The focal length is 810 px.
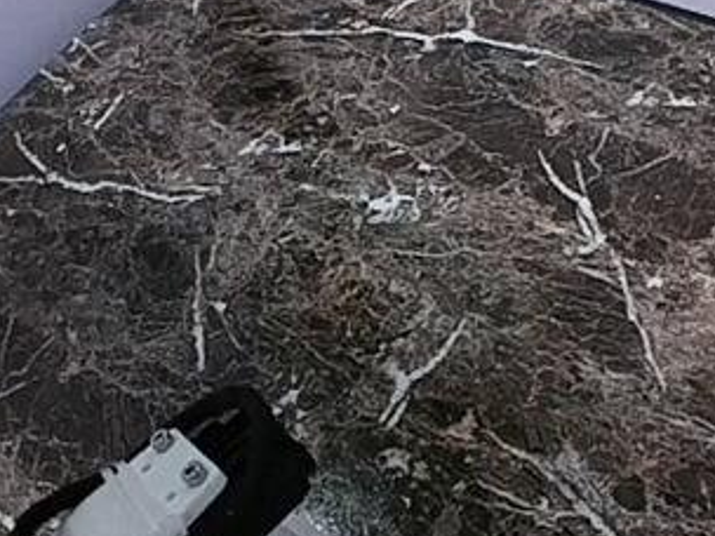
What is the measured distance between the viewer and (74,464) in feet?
1.368

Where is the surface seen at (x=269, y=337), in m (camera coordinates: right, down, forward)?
(-0.048, 0.037, 0.434)

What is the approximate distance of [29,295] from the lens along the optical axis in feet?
1.663

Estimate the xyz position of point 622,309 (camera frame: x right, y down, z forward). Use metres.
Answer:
(0.133, 0.019, 0.391)

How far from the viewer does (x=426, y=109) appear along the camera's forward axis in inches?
20.24

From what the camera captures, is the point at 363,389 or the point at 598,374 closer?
the point at 598,374

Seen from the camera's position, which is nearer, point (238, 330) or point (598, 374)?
point (598, 374)

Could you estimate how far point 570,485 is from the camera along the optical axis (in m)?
0.342

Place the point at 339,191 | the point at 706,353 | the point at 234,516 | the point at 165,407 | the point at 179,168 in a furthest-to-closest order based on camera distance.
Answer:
the point at 179,168, the point at 339,191, the point at 165,407, the point at 706,353, the point at 234,516

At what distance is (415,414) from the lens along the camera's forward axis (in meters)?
0.384

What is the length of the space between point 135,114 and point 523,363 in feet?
1.196

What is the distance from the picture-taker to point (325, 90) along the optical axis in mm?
551

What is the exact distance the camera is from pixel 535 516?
1.108ft

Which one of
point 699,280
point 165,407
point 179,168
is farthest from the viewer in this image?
point 179,168

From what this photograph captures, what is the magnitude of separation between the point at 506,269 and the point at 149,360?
20.5 centimetres

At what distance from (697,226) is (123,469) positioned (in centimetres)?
32.2

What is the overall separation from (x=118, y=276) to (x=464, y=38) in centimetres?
28.3

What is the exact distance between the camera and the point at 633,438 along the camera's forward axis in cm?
34.8

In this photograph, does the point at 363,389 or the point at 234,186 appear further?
the point at 234,186

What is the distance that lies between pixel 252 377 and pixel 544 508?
168 millimetres

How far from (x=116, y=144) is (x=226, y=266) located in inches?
6.75

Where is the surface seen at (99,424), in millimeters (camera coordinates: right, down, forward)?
(-144, 83, 428)

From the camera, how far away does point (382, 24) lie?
58.4 cm
